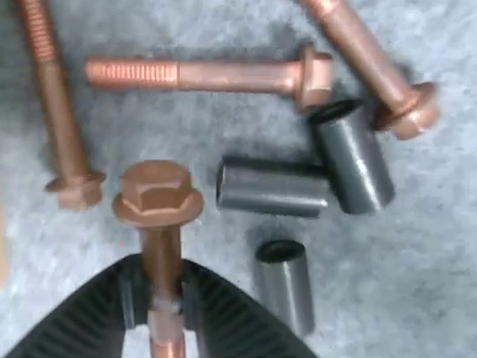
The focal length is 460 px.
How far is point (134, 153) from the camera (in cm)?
16.1
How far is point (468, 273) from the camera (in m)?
0.17
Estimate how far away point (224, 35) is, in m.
0.14
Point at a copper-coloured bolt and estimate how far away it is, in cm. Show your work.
Pixel: (77, 186)
Endpoints: (46, 8), (79, 208)
Span in the image = sqrt((79 - 46)^2 + (208 - 8)^2) = 203 px
True span ≈ 6.3 cm
Distance = focal length * true span / span in the image = 460 * 6.3 / 203 = 14.3 cm
